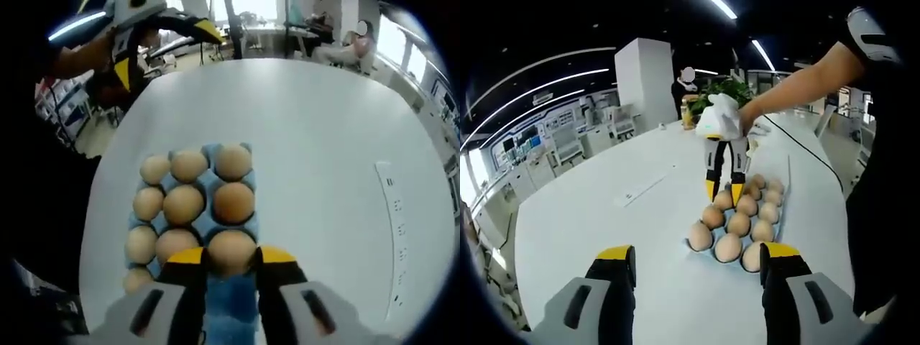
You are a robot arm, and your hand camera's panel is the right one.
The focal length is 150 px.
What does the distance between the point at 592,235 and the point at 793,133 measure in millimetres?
1092

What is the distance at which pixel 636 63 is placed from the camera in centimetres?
233.3

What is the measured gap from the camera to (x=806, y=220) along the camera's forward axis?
0.26 m

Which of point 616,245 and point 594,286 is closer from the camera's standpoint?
point 594,286

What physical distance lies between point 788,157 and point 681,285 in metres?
0.56

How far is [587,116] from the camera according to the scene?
231.3 cm

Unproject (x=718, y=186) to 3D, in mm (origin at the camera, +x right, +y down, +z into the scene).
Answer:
(51, 25, 323)

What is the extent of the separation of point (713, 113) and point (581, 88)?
628.5cm

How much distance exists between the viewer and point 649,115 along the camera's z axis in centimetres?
288.0

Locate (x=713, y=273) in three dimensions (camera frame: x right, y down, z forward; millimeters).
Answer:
(31, 156, 204)

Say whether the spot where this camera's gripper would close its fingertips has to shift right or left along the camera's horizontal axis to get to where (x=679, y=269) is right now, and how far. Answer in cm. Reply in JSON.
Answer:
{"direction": "left", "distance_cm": 2.2}

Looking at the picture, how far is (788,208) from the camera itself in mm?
298

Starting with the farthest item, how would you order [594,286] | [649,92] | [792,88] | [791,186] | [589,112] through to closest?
[649,92] → [589,112] → [791,186] → [792,88] → [594,286]

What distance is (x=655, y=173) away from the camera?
50.7cm

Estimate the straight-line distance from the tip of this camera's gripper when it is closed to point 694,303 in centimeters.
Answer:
13.9

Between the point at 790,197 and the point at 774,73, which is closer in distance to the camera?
the point at 790,197

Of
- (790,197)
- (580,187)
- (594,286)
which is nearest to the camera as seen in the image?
(594,286)

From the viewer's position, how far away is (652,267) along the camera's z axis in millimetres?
220

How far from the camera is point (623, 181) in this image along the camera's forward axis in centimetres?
47.6

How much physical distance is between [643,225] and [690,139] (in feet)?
1.88

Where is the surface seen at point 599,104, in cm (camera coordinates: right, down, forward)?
(-361.2, -267.8, 454.2)

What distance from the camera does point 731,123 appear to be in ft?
0.82

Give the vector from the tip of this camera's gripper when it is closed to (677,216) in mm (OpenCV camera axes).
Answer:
(-35, 40, 202)

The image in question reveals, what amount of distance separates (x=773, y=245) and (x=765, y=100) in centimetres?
31.4

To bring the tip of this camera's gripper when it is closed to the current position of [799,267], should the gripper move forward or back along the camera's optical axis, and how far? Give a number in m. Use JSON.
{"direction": "back", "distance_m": 0.062}

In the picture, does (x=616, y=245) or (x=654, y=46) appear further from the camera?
(x=654, y=46)

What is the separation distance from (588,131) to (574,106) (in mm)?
4119
